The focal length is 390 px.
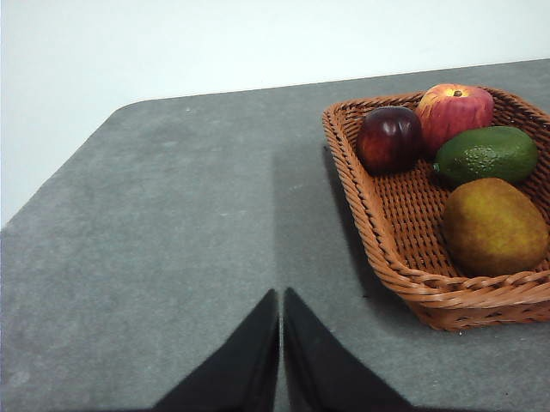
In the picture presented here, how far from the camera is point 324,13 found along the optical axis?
0.645 meters

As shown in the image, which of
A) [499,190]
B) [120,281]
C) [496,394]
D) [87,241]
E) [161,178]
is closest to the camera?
[496,394]

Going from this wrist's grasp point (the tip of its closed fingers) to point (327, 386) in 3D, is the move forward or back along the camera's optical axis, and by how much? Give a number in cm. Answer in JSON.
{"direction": "back", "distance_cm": 5.1}

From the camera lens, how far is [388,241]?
0.230 metres

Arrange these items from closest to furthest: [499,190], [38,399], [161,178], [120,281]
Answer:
[38,399] → [499,190] → [120,281] → [161,178]

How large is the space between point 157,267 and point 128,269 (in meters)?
0.024

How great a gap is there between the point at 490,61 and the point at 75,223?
721 mm

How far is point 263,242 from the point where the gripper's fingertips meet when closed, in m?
0.213

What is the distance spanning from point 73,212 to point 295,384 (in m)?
0.379

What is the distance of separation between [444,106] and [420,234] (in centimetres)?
12.9

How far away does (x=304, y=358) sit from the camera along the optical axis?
8.2 cm

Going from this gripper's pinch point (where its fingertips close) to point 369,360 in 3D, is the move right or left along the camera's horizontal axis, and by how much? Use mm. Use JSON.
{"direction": "right", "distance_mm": 51}

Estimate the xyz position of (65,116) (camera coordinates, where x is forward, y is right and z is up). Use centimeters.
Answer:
(71.5, -39.3, 16.5)

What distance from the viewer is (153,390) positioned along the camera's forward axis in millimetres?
230

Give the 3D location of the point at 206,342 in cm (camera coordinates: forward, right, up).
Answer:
(25.5, -4.9, -8.8)

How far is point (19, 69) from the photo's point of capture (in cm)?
66.5

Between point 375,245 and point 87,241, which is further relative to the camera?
point 87,241

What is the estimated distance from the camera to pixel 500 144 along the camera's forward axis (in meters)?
0.319

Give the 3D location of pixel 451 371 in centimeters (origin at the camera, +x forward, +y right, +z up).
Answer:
(22.2, 9.6, -9.3)

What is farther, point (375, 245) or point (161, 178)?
point (161, 178)

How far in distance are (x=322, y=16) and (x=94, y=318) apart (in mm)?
575

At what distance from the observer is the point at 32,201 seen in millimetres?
435

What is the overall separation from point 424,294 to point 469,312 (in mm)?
44

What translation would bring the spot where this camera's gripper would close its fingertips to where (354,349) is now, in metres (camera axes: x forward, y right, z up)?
(0.116, 0.044, -0.058)

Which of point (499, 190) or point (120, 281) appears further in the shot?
point (120, 281)

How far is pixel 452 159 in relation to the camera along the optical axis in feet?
1.085

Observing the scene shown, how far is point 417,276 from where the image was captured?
20.1 cm
